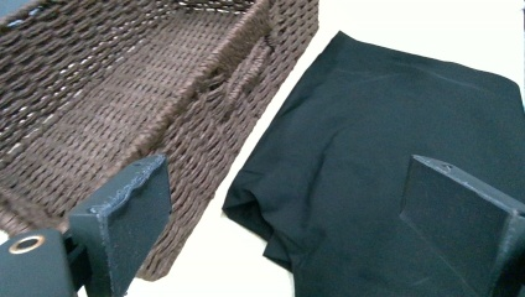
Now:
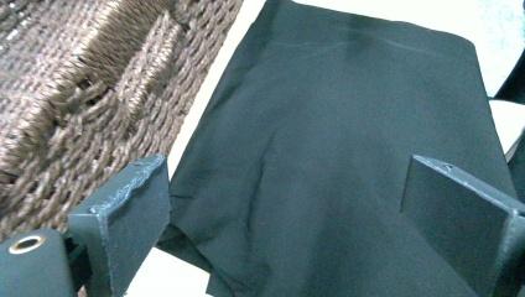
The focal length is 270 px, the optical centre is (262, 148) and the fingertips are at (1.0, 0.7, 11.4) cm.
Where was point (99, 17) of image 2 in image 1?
[229, 32]
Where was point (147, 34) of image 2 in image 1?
[252, 48]
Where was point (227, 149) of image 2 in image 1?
[295, 142]
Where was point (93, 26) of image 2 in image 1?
[225, 37]
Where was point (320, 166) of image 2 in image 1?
[371, 162]
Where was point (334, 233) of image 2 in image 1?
[379, 215]
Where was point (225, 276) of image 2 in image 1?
[285, 238]
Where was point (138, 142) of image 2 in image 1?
[227, 128]
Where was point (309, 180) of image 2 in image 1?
[362, 172]
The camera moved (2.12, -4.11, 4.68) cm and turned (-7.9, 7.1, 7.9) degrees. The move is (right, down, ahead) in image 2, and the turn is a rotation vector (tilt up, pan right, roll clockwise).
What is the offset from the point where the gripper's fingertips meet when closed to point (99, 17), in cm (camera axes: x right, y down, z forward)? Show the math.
Match in image 1: (229, 32)
Lens distortion: small
With the camera's turn undone = (229, 32) rotated by (7.9, -7.1, -7.9) degrees = (170, -10)
Parallax in x = 170 - 99 = 71 px
Pixels from centre = 170 - 262 = -92 px
Depth = (focal length · move right - pixels from centre · move ahead) / parallax = (270 · 2.12 - (-92) · 4.68) / 71 = (572.4 - (-430.56)) / 71 = 1002.96 / 71 = 14.1 cm
Right of the camera = (x - centre x) · depth / focal length = (99 - 262) · 14.1 / 270 = -8.5 cm
Down from the camera = (y - centre y) · depth / focal length = (17 - 148) · 14.1 / 270 = -6.8 cm
Offset = (right, down, depth) - fingertips = (-8.5, -6.8, 14.1) - (1.0, 0.7, 11.4) = (-9.5, -7.5, 2.7) cm
Between the fingers? no
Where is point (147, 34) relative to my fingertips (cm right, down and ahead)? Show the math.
Match in image 1: (252, 48)
Lens distortion: small
With the camera's turn undone = (252, 48) rotated by (7.9, -7.1, -7.9) degrees = (199, 6)
Parallax in x = 199 - 147 = 52 px
Pixels from centre = 199 - 262 = -63 px
Depth = (focal length · move right - pixels from centre · move ahead) / parallax = (270 · 2.12 - (-63) · 4.68) / 52 = (572.4 - (-294.84)) / 52 = 867.24 / 52 = 16.7 cm
Right of the camera ≈ -7.2 cm
Down from the camera ≈ -7.2 cm
Offset = (right, down, depth) - fingertips = (-7.2, -7.2, 16.7) - (1.0, 0.7, 11.4) = (-8.2, -7.9, 5.3) cm
Between the fingers? no
